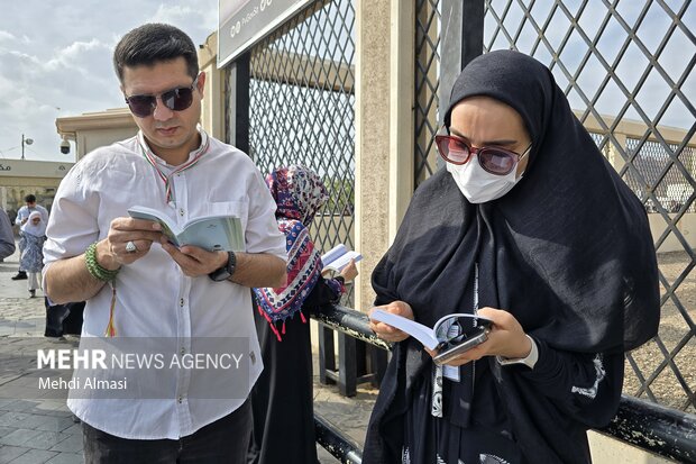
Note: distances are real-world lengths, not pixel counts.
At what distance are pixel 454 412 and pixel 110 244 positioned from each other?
37.8 inches

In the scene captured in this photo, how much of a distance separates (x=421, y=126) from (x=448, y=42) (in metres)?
1.21

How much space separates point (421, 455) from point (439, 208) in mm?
625

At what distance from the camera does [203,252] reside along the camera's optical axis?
53.2 inches

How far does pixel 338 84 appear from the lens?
4727 millimetres

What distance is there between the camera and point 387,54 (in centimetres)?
387

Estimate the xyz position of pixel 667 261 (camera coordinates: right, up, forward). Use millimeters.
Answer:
(3730, -341, 6031)

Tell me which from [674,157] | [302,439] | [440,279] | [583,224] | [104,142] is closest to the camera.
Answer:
[583,224]

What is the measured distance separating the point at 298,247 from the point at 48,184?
3256 cm

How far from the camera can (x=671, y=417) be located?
3.44ft

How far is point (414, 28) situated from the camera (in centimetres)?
368

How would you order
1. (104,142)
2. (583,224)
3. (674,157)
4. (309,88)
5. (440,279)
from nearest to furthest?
(583,224), (440,279), (674,157), (309,88), (104,142)

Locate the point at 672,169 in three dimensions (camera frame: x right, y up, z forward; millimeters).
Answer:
(1453, 281, 2309)

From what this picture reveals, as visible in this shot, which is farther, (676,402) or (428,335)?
(676,402)

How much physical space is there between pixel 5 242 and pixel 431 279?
4.64m

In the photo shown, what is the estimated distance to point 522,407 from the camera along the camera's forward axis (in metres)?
1.10

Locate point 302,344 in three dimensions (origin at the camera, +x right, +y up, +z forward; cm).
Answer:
(-23, -58, 266)

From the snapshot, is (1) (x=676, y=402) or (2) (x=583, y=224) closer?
(2) (x=583, y=224)

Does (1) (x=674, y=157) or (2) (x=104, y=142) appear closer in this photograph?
(1) (x=674, y=157)

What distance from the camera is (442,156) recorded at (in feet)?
4.16

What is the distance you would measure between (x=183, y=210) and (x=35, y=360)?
5148 millimetres

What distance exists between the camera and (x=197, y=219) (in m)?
1.27

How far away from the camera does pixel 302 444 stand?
2.56 m
